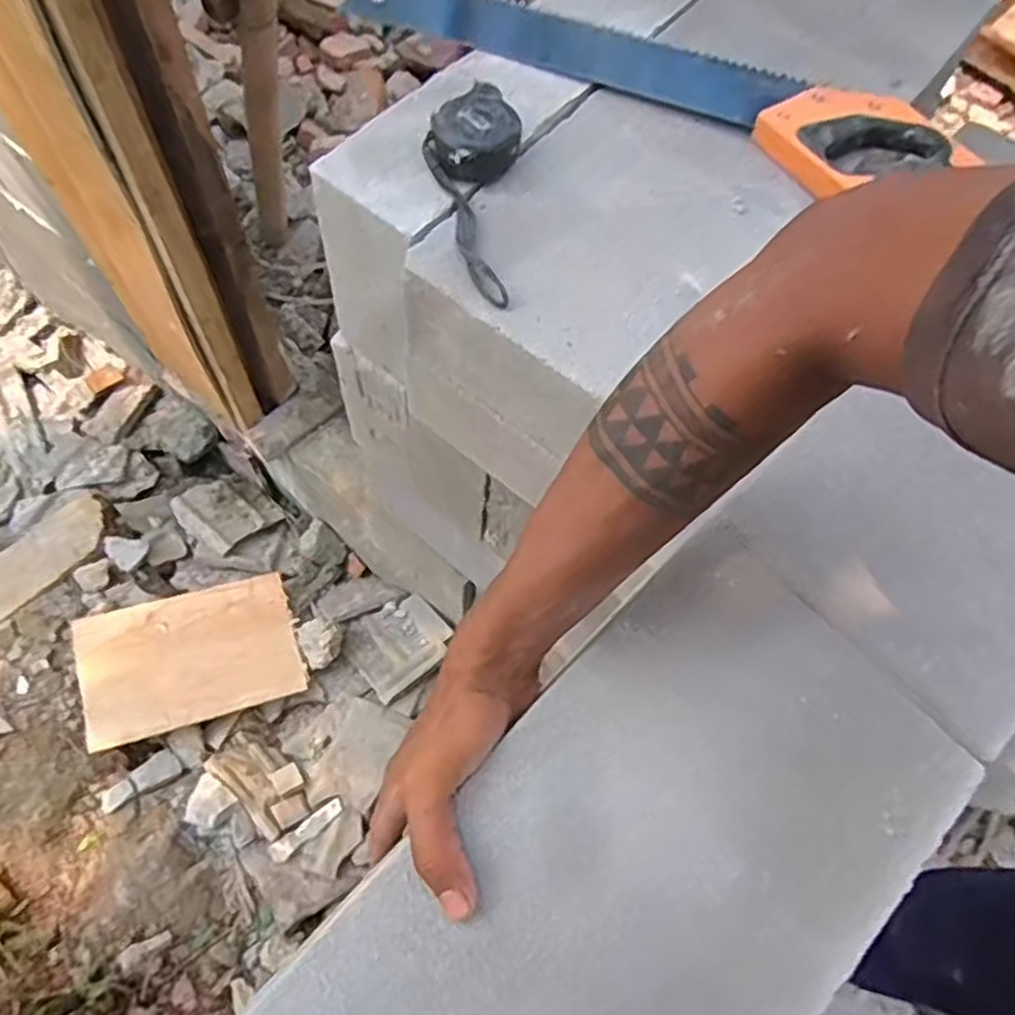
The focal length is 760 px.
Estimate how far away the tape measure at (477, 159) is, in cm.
52.2
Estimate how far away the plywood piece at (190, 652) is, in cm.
132.3
